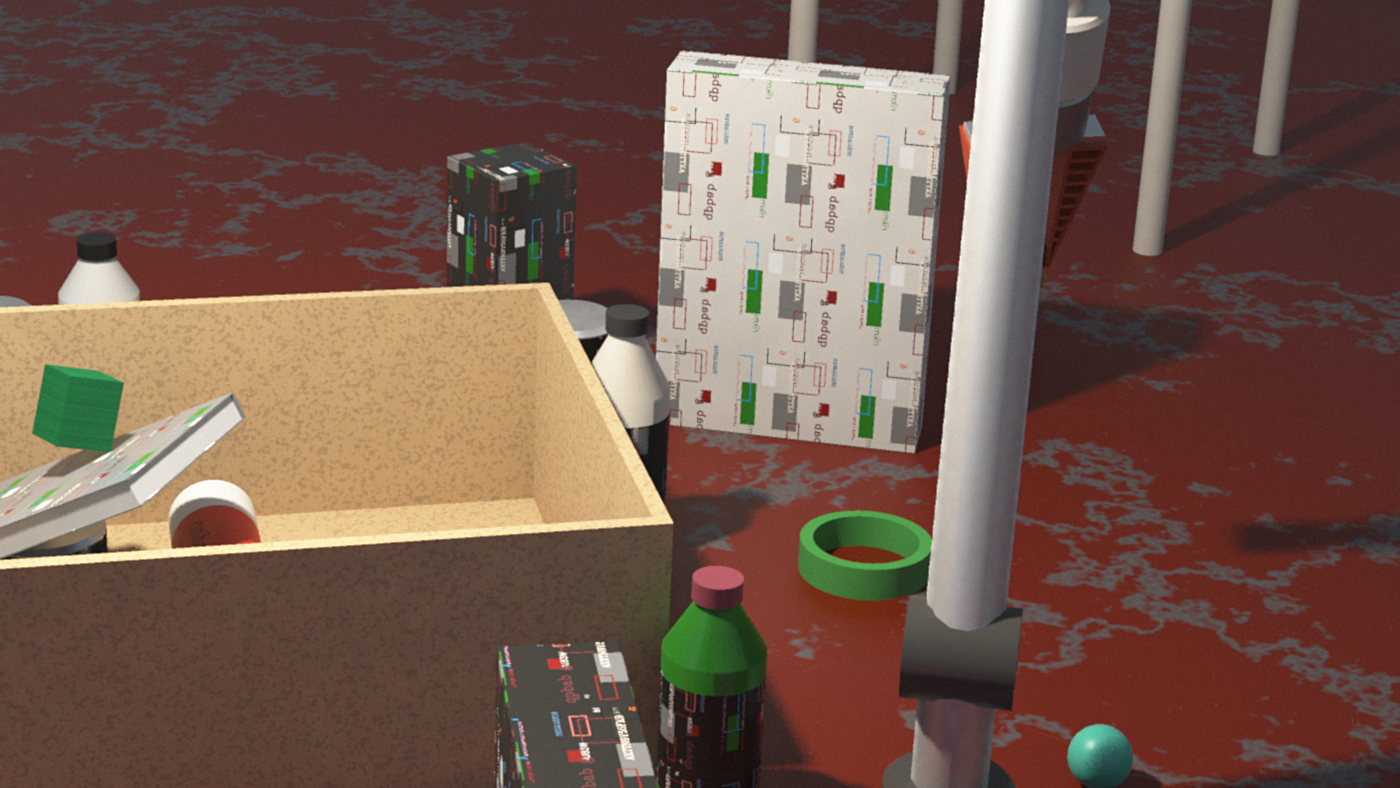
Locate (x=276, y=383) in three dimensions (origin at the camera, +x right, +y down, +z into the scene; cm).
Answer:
(-30.2, -0.7, 186.5)

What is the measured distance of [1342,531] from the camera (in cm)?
196.2

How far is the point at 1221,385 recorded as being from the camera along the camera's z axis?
221.6 cm

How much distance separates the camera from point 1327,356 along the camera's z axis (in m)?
2.287

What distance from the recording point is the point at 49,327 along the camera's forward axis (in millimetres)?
1809

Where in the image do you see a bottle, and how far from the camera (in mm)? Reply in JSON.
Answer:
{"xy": [712, 689], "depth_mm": 1513}

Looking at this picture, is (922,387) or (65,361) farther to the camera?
(922,387)

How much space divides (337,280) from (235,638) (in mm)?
890

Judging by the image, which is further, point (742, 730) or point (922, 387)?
point (922, 387)

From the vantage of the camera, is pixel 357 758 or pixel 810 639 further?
pixel 810 639

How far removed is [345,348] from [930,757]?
1.880 feet

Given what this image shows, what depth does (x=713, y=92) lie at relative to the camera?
1.977 meters

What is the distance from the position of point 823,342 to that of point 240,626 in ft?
2.199

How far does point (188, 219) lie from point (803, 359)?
2.400 ft

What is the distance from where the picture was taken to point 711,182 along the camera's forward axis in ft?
6.576

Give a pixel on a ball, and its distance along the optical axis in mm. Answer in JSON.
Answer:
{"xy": [1100, 756], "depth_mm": 1586}

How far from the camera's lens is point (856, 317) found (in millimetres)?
2024

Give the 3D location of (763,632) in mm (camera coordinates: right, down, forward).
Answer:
(43, 162, 1777)

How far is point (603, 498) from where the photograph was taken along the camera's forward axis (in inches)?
66.45
